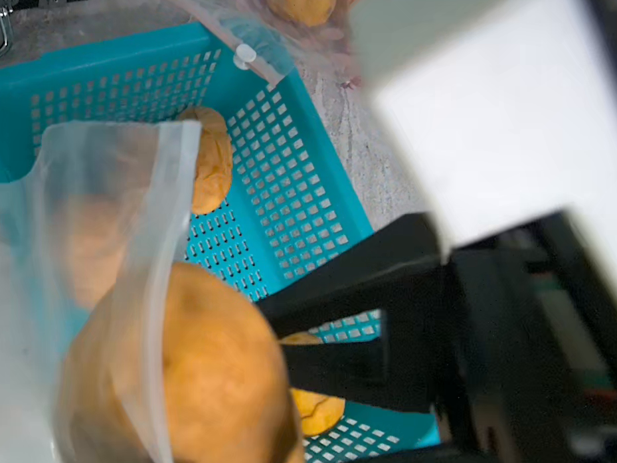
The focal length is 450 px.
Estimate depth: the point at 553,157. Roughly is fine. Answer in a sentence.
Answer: The camera is 6 centimetres from the point at 553,157.
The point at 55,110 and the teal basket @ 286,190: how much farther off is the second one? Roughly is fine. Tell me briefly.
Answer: Looks like 12 centimetres.
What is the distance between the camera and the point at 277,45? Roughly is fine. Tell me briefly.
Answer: About 38 centimetres from the camera.
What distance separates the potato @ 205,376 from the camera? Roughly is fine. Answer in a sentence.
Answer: It's roughly 10 centimetres from the lens.
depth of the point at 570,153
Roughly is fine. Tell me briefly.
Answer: Roughly 6 centimetres from the viewpoint.
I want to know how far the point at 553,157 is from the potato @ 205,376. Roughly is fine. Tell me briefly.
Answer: Best guess: 7 centimetres.
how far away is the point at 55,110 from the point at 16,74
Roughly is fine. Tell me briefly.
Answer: 4 centimetres
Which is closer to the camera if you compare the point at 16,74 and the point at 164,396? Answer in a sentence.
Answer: The point at 164,396 is the nearer one.
